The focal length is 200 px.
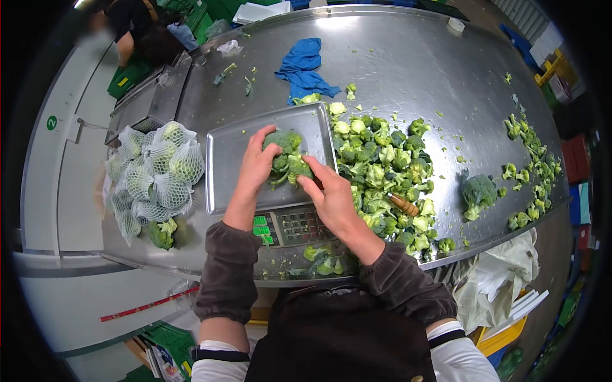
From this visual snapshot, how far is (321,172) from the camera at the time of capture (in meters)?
0.310

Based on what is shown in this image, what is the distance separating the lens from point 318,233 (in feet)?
1.553

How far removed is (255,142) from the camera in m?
0.337

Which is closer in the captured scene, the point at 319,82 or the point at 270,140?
the point at 270,140

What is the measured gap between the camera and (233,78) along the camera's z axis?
0.652 metres

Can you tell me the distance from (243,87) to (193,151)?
1.017ft

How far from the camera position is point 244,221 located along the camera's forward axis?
0.311 metres

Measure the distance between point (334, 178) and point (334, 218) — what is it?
0.203 ft

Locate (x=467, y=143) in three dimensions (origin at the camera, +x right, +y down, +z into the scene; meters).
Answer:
(0.529, -0.157, 0.463)

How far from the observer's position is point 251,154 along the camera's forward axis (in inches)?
12.55

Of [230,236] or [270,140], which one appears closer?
[230,236]

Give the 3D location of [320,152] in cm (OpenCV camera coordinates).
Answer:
(3.2, -8.8, 44.1)

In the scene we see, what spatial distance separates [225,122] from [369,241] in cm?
60.2

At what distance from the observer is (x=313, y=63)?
579 mm

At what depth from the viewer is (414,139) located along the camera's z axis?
0.460 m

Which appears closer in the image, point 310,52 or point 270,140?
point 270,140

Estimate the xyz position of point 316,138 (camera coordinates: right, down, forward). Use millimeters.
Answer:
(23, -124, 449)

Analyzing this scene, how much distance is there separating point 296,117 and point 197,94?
0.557 m

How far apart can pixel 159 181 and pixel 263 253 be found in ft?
1.324

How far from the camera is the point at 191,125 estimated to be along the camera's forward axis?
64.7 centimetres

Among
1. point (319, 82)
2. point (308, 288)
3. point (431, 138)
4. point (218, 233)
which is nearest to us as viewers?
point (218, 233)

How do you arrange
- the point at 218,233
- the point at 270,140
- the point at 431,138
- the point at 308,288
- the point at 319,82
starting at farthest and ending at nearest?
the point at 319,82, the point at 431,138, the point at 308,288, the point at 270,140, the point at 218,233

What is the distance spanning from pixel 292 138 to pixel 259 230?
0.261 meters
